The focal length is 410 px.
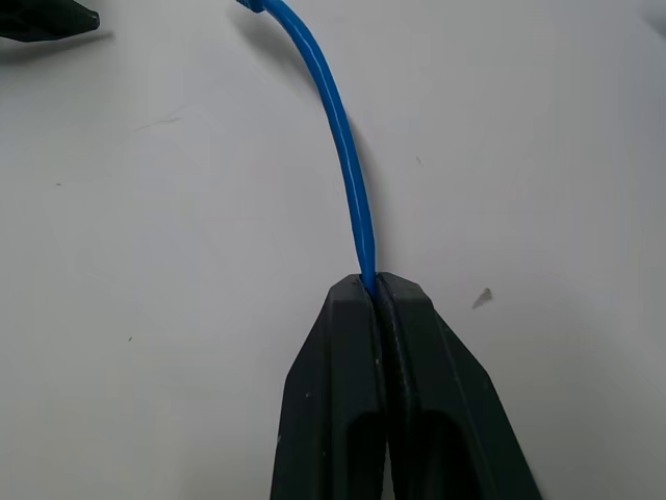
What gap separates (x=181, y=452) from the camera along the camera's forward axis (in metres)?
0.093

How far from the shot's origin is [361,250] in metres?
0.099

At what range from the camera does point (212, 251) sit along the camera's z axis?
0.121 metres

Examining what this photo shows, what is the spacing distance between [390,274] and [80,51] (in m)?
0.172

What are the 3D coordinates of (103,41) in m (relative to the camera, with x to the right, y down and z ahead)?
(-0.097, -0.092, 0.175)

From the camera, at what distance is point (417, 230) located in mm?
120

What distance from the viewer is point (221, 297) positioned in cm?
11.4

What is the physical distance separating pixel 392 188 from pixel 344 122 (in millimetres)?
28

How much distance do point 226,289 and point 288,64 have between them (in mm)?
87

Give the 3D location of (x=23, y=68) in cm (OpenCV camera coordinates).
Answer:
(-13.2, -8.0, 17.5)

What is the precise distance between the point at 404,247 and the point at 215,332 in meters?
0.057

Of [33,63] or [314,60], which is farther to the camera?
[33,63]

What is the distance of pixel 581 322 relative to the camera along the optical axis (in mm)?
103

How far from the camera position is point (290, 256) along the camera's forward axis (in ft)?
0.381

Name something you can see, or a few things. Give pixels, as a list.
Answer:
- cable (350, 176)

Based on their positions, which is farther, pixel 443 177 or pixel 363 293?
pixel 443 177

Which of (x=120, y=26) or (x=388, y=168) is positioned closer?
(x=388, y=168)

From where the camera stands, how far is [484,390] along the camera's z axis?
0.063 metres
